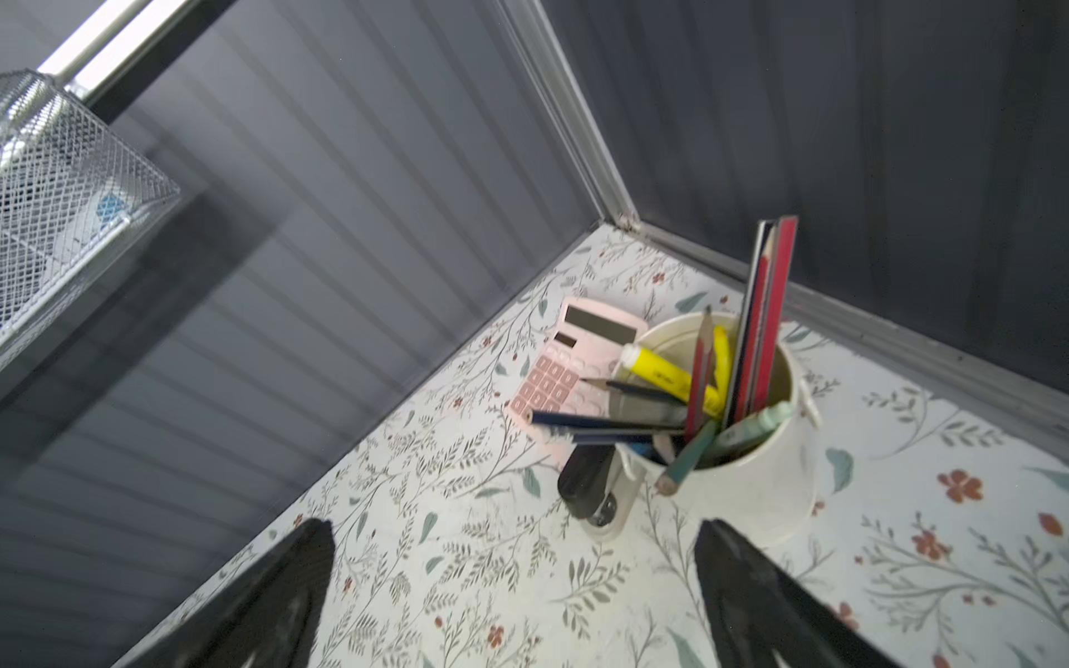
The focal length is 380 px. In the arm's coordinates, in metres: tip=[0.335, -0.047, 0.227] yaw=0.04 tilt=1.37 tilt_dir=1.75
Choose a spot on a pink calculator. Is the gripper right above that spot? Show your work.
Pink calculator: at (584, 358)
Going straight down, the gripper lands: below the image
Gap right in the image: about -0.032 m
Gap up in the image: about 0.227 m
Image right, in the arm's axes = (cos(yaw), sin(yaw)) = (cos(0.04), sin(0.04)) = (0.999, 0.040)
Image up, in the arm's axes = (-sin(yaw), cos(yaw)) = (-0.040, 0.999)
Move = gap right * image right + gap up * image up = -0.032 * (0.999, 0.040) + 0.227 * (-0.040, 0.999) = (-0.041, 0.225) m
Target = tip + move = (0.335, -0.047) + (-0.041, 0.225) = (0.294, 0.178) m
Distance to move = sqrt((-0.041)^2 + 0.225^2) = 0.229 m
Lined up (within 0.02 m)? 0.229 >= 0.02, so no
